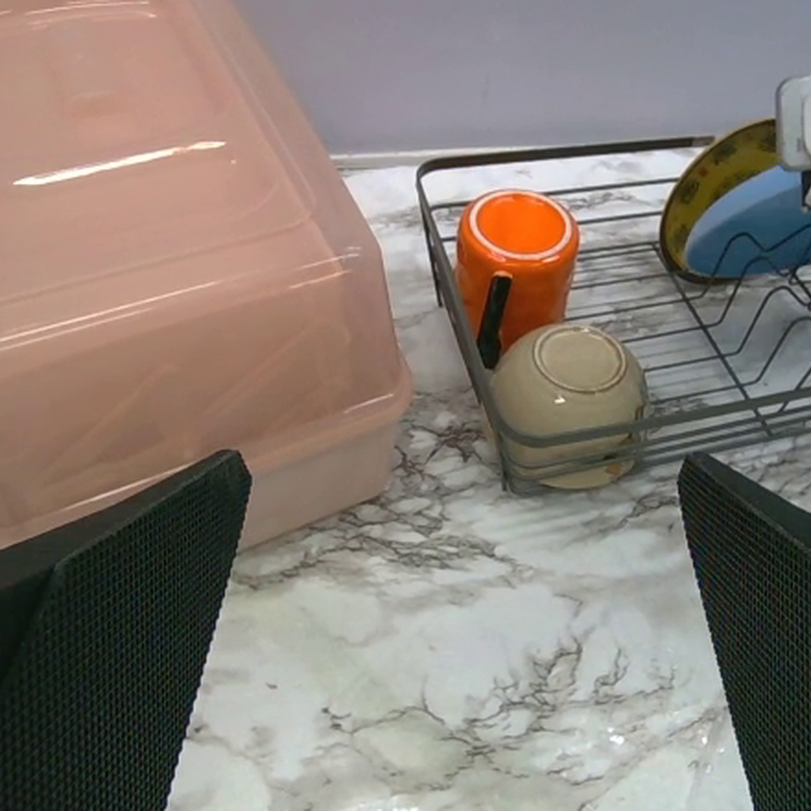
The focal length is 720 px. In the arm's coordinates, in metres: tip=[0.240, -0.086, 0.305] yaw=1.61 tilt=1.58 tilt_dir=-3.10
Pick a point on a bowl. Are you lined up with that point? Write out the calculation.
Bowl: at (568, 378)
Where the gripper would land if lowered vertically: (444, 780)
Error right in the image ≈ 0.066 m
Error up in the image ≈ 0.201 m
Image right, in the arm's axes = (cos(yaw), sin(yaw)) = (cos(1.61), sin(1.61)) = (-0.039, 0.999)
Image up, in the arm's axes = (-sin(yaw), cos(yaw)) = (-0.999, -0.039)
Move = error right × image right + error up × image up = 0.066 × (-0.039, 0.999) + 0.201 × (-0.999, -0.039) = (-0.203, 0.058) m
Target = tip + move = (0.240, -0.086) + (-0.203, 0.058) = (0.037, -0.028) m
Length of the move = √((-0.203)² + 0.058²) = 0.211 m
Lined up (within 0.02 m)? 0.211 ≥ 0.02, so no
